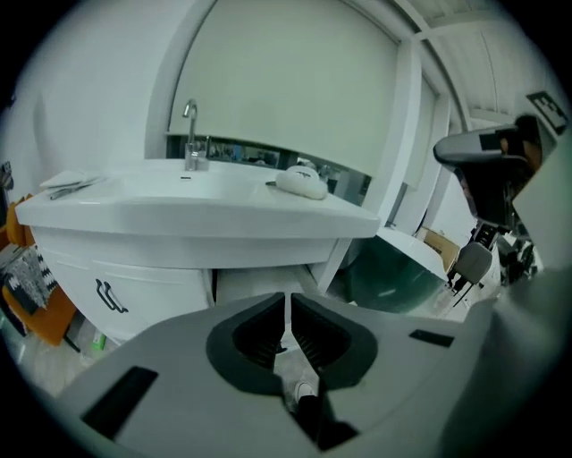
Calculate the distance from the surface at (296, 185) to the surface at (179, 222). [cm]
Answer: 33.6 cm
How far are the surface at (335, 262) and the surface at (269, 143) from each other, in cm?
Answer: 71.9 cm
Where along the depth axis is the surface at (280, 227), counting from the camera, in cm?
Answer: 18.3 cm
